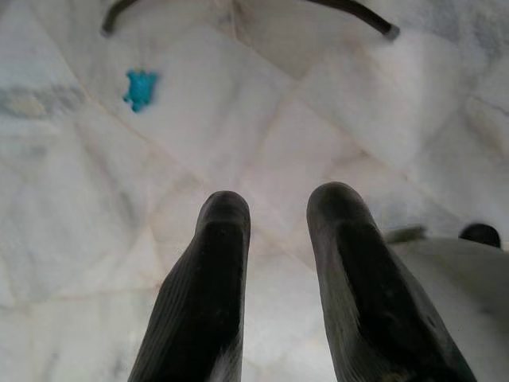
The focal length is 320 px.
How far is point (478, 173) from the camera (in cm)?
59.2
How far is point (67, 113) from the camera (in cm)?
75.2
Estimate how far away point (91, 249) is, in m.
0.724
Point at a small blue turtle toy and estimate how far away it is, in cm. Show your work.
Location: (141, 83)
Edge pixels: (137, 112), (142, 70)
Apparent size = √((142 - 137)² + (112 - 70)²) = 42 px
Actual size ≈ 9.1 cm
Distance = focal length · actual size / apparent size = 320 · 9.1 / 42 = 69.3 cm
